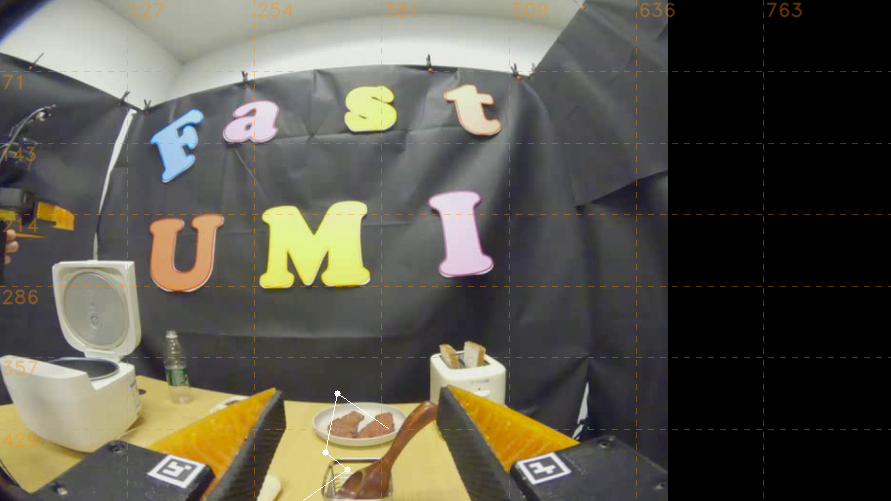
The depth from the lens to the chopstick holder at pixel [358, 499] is 0.212 metres.
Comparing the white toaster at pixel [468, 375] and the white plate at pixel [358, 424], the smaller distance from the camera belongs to the white toaster.
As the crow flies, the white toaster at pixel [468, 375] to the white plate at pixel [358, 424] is 0.282 metres.
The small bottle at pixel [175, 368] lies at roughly 0.681 metres from the camera.
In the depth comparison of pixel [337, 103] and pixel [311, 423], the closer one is pixel [311, 423].
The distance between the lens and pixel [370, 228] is 0.974 metres.
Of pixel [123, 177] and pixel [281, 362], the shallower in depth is pixel [281, 362].
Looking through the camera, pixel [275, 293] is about 0.961 metres away.
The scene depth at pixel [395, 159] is 1.030 metres.
